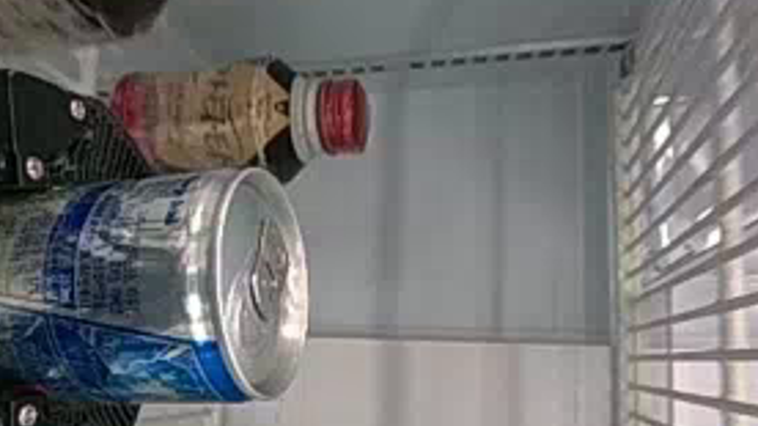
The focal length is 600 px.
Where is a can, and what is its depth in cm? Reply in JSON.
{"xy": [102, 292], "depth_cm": 12.0}
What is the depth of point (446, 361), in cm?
40.1
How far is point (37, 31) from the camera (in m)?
0.172
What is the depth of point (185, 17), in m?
0.369
